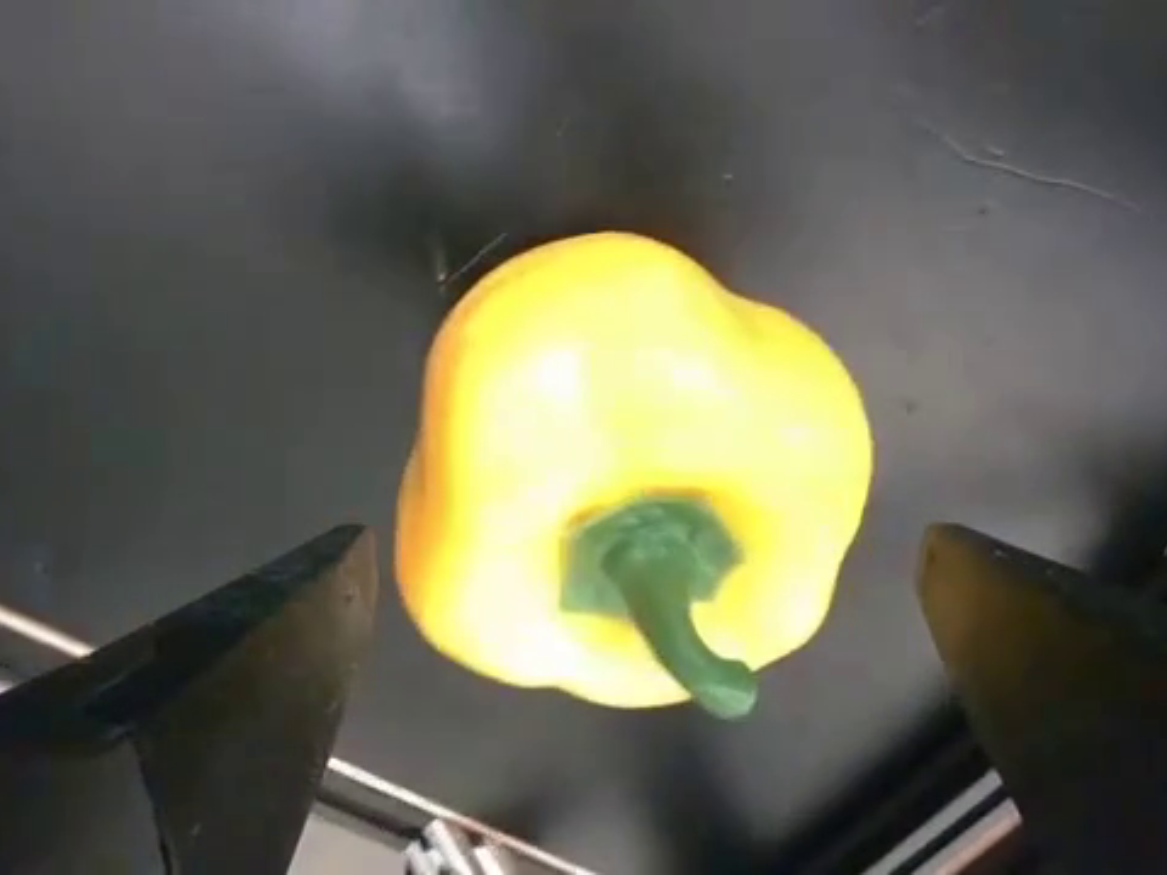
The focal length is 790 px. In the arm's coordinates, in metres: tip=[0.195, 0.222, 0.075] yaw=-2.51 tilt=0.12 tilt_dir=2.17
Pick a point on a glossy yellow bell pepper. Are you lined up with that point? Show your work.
Glossy yellow bell pepper: pixel (633, 463)
Going straight down, the gripper lands at: (668, 565)
Gap right in the image ~ -0.005 m
Gap up in the image ~ 0.012 m
Image right, in the arm's axes = (cos(yaw), sin(yaw)) = (cos(-2.51), sin(-2.51)) = (-0.807, -0.590)
Image up, in the arm's axes = (-sin(yaw), cos(yaw)) = (0.590, -0.807)
Move = gap right * image right + gap up * image up = -0.005 * (-0.807, -0.590) + 0.012 * (0.590, -0.807) = (0.011, -0.007) m
Goal = tip + move = (0.195, 0.222) + (0.011, -0.007) = (0.206, 0.215) m
Length of the move = sqrt(0.011**2 + (-0.007)**2) = 0.013 m
Lined up (within 0.02 m)? 0.013 < 0.02, so yes
